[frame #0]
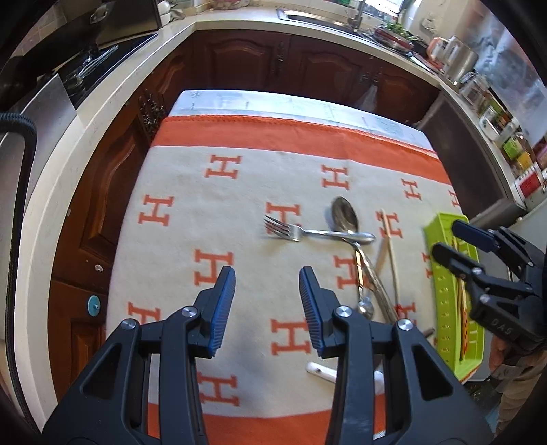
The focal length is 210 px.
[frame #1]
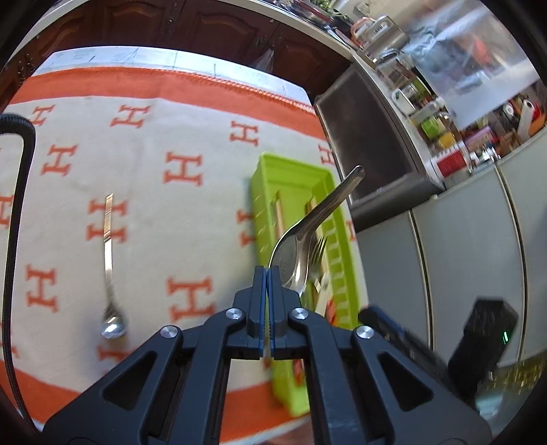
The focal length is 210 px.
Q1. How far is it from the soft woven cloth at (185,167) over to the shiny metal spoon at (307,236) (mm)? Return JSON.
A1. {"value_mm": 171}

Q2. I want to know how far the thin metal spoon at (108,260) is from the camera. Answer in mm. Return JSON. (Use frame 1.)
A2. {"value_mm": 160}

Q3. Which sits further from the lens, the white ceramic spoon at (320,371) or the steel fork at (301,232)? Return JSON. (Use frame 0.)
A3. {"value": "steel fork"}

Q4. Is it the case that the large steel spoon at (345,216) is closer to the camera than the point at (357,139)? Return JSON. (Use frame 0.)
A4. {"value": true}

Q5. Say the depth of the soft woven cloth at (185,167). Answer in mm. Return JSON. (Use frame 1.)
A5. {"value_mm": 237}

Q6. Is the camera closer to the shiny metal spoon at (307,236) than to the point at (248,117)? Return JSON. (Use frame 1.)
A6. {"value": true}

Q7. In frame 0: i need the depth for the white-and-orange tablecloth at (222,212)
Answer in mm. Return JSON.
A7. {"value_mm": 270}

